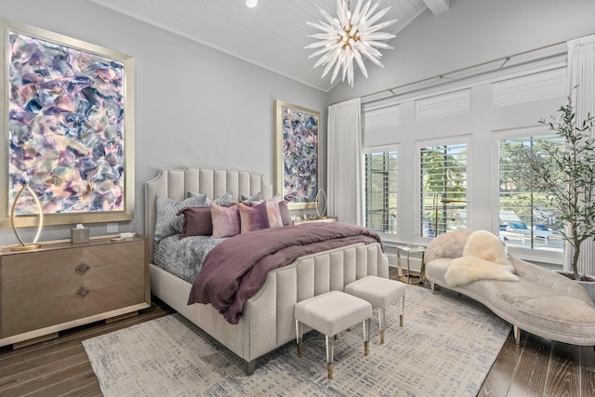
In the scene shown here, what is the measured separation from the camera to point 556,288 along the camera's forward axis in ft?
8.67

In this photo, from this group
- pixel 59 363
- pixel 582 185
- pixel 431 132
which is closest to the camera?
pixel 59 363

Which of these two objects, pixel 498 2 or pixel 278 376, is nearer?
pixel 278 376

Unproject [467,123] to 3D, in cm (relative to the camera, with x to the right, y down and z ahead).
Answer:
(245, -109, 413)

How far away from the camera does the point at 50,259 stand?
2463 millimetres

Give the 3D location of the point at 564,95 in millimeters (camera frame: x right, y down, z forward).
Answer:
(3133, -1210, 3346)

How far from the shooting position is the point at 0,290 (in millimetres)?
2248

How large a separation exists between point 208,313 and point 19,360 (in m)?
1.44

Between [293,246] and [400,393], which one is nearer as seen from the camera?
[400,393]

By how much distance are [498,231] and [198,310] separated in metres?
3.87

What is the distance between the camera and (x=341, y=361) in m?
2.17

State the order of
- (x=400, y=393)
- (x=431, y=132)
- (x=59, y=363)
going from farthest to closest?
(x=431, y=132) > (x=59, y=363) > (x=400, y=393)

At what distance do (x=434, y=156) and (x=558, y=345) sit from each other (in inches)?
111

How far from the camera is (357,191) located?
5.33 metres

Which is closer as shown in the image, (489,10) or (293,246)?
(293,246)

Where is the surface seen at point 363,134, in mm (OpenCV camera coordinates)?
(1239, -1212, 5395)

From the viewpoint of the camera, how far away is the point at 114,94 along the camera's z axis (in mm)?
3229

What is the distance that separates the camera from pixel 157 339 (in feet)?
8.16

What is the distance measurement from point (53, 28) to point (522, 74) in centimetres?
540

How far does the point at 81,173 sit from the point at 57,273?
1083 millimetres

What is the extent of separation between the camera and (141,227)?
138 inches

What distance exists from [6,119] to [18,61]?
0.56 meters

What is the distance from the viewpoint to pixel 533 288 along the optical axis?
2596mm
